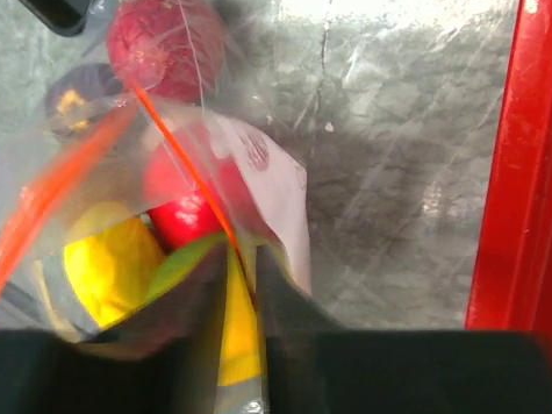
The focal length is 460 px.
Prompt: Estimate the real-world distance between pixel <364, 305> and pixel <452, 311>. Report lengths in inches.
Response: It comes to 2.0 in.

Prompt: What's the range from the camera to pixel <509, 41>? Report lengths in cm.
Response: Close to 20.2 cm.

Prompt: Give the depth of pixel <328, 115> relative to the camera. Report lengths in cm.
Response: It's roughly 25.7 cm from the lens.

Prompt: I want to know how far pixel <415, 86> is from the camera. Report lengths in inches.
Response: It's roughly 9.0 in from the lens.

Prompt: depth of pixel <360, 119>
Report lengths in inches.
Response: About 9.8 in from the camera.

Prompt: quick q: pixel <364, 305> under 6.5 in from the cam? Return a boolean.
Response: False

